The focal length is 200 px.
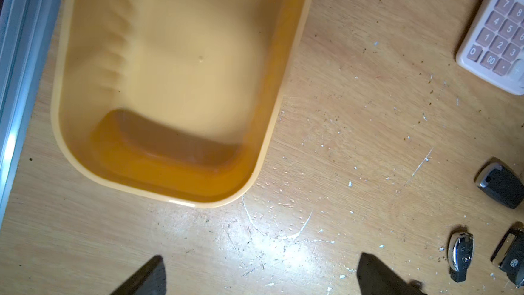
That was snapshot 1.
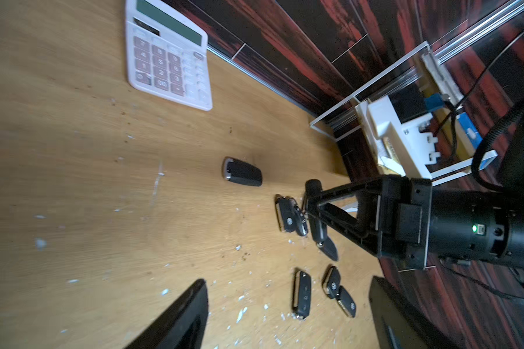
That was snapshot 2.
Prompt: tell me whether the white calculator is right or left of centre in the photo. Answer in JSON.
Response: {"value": "left"}

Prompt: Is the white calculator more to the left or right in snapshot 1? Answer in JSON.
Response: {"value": "right"}

